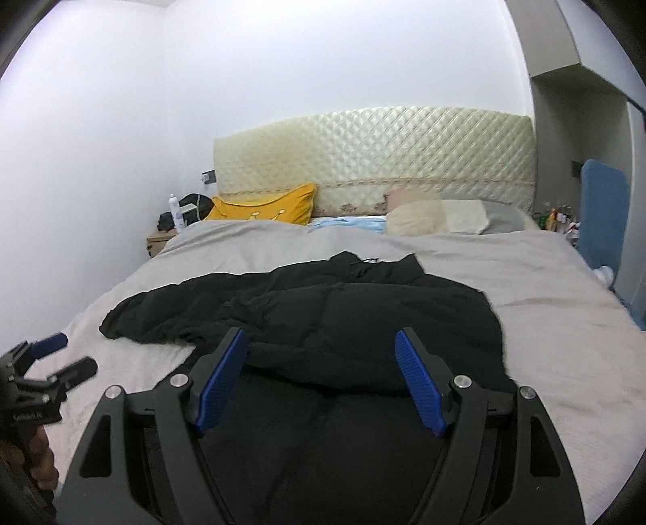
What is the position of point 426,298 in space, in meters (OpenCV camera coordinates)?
(0.150, 0.045, 0.328)

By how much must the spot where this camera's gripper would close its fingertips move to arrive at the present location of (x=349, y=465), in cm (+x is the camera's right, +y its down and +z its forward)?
(2.7, 16.4, 6.0)

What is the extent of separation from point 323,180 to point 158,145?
1.206m

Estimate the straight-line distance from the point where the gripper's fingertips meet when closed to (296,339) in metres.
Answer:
0.200

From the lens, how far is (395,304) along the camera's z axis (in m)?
0.318

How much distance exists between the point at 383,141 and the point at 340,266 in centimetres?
74.7

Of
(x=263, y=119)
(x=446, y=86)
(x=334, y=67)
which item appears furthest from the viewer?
(x=263, y=119)

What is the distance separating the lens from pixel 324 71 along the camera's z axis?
962 millimetres

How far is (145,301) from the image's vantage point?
0.528m

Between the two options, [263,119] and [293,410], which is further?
[263,119]

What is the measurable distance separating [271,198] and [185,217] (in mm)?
588

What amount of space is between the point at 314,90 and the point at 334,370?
125.8cm

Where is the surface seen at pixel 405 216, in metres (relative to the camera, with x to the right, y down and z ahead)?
(0.313, -0.183, 0.868)

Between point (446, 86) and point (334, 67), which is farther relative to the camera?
point (334, 67)

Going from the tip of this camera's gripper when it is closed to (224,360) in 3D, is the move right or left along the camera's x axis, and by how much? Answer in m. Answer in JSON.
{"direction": "left", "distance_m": 0.038}

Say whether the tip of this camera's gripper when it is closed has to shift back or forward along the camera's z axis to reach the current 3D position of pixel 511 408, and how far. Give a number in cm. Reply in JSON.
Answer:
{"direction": "back", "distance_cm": 7.3}

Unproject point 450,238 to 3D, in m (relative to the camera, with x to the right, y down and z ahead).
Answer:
(0.407, -0.087, 0.701)

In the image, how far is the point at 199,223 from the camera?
1.090m

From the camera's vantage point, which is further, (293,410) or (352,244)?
(352,244)

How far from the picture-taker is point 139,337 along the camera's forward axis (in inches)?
18.16

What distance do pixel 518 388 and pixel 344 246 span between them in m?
0.583

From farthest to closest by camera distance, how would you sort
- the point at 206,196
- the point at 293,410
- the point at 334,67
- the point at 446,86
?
the point at 206,196, the point at 334,67, the point at 446,86, the point at 293,410

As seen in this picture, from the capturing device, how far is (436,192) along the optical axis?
1002 mm

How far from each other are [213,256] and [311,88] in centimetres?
94.6

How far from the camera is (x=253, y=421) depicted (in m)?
0.254

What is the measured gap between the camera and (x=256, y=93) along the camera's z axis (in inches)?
43.41

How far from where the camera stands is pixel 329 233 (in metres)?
0.798
